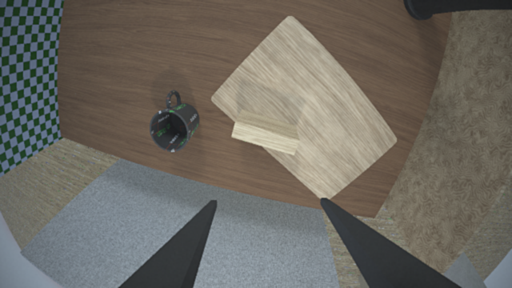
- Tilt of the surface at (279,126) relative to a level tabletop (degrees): 90
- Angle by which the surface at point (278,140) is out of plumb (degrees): 90
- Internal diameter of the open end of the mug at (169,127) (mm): 87
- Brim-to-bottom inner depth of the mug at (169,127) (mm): 94
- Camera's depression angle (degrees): 67
